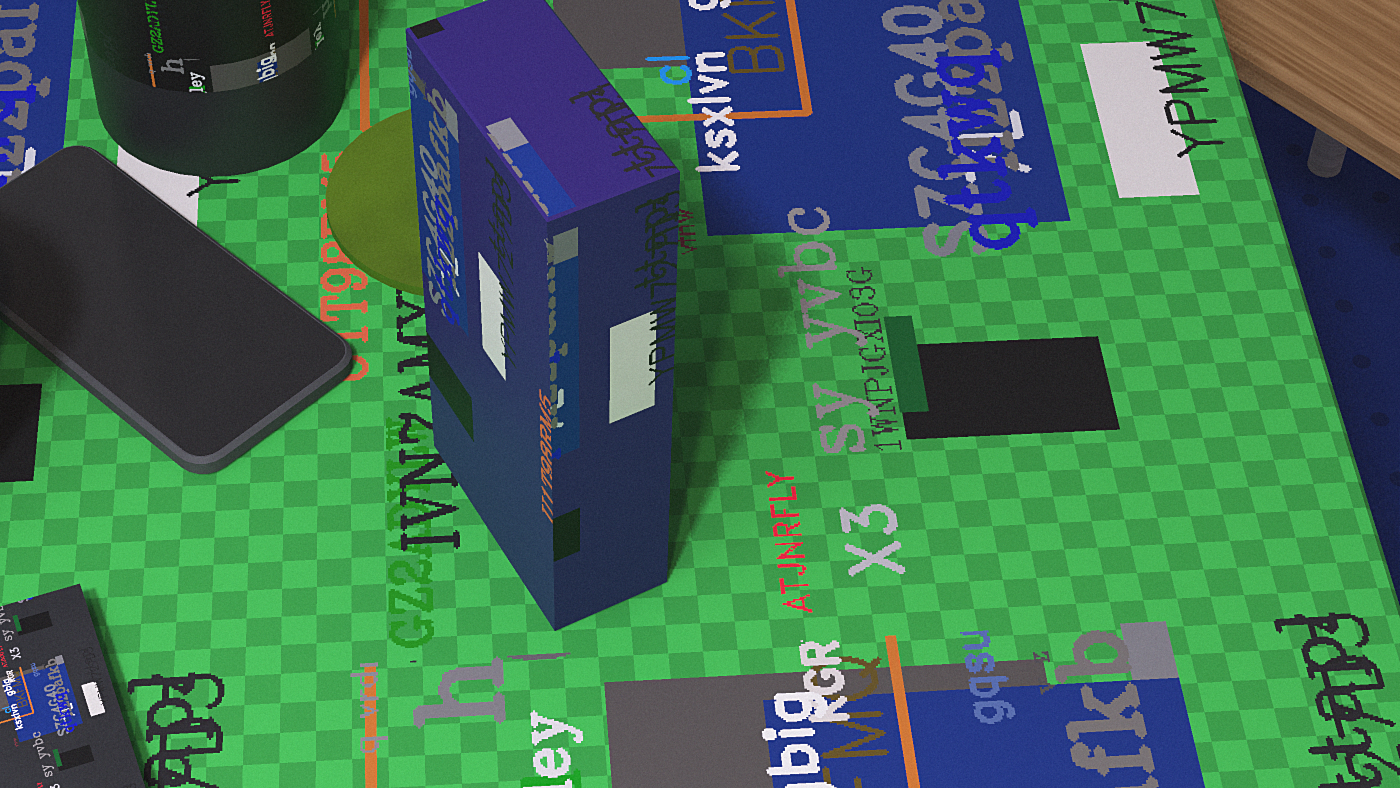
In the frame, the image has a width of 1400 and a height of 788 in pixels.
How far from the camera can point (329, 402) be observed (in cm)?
90.3

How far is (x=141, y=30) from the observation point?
3.021 ft

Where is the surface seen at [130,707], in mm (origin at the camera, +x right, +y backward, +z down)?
(-168, -824, 93)

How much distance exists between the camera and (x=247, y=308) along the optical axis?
0.918 meters

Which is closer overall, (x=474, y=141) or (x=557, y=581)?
(x=474, y=141)

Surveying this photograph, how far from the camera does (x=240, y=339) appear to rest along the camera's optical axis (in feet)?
2.983

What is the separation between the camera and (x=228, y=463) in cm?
88.3

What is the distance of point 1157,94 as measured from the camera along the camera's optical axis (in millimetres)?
1010

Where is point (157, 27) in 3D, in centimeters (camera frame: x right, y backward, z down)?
(-17.8, -91.7, -12.0)

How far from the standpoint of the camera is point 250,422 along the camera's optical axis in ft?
2.908

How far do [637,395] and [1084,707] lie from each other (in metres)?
0.170

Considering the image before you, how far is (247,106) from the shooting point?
3.109 ft

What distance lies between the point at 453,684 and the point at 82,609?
0.370 ft

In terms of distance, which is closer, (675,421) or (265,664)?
(265,664)

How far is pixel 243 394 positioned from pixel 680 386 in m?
0.141

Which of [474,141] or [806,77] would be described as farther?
[806,77]

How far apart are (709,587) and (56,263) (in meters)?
0.250
